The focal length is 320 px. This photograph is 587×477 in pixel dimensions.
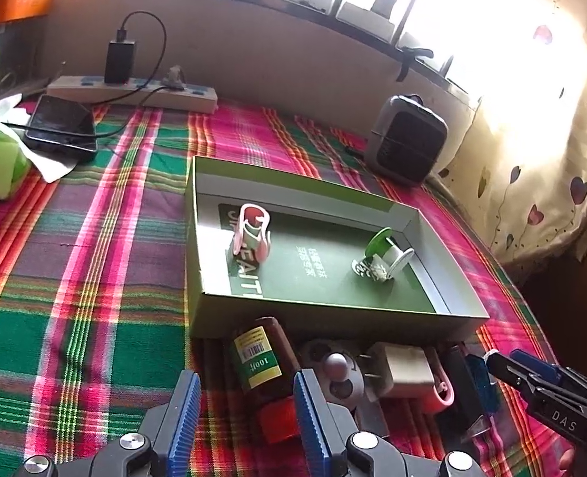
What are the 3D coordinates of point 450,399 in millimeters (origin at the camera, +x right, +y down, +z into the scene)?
(108, 99, 177)

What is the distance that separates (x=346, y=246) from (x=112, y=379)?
0.718ft

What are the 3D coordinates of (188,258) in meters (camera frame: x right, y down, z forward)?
(-0.064, 0.012, 0.192)

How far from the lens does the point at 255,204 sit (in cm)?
28.4

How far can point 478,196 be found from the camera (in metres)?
0.66

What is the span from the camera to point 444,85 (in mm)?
630

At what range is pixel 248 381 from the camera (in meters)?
0.13

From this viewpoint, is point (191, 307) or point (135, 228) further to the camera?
point (135, 228)

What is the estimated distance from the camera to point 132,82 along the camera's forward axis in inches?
16.10

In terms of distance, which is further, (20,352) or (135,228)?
(135,228)

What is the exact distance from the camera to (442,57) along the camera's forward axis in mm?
601

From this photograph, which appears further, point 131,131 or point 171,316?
point 131,131

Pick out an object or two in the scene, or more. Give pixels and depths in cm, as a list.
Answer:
- power strip (135, 93): 39.0 cm
- grey heater (409, 140): 47.3 cm
- white charger plug (404, 369): 17.5 cm
- green-and-white spool (385, 254): 26.8 cm
- green box lid (330, 314): 17.3 cm
- pink clip (252, 232): 22.9 cm

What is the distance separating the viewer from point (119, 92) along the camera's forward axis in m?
0.38

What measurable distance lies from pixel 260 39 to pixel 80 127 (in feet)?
1.28

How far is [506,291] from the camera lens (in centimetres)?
40.0

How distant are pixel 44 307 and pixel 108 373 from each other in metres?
0.06

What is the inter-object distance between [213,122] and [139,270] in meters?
0.30
